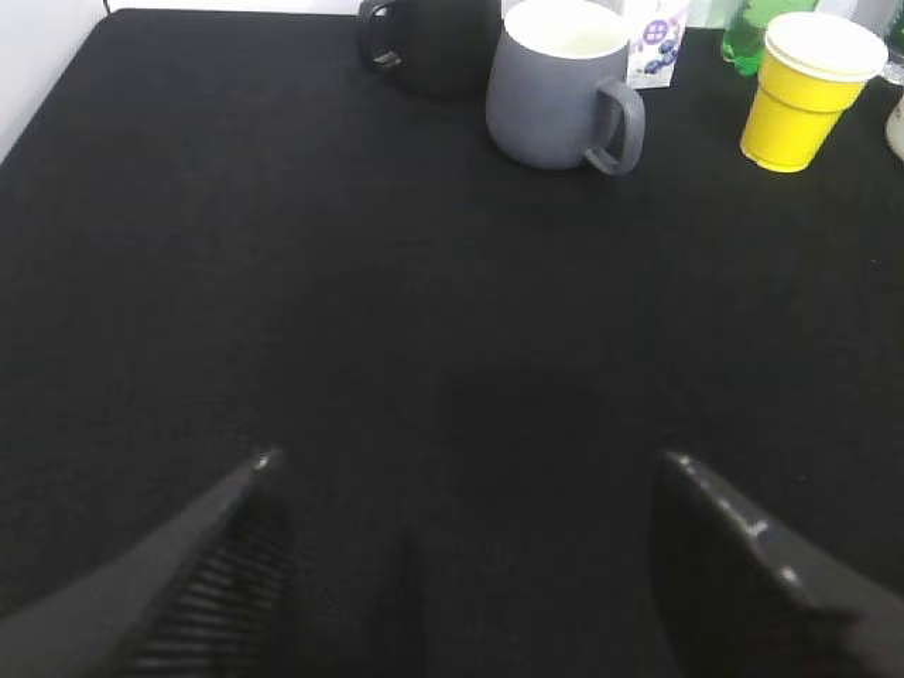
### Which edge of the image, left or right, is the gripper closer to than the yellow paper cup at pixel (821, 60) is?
left

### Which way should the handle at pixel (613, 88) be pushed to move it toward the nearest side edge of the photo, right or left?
right

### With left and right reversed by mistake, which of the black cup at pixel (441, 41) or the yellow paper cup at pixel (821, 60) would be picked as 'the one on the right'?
the black cup

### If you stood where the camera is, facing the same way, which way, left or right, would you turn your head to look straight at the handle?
right

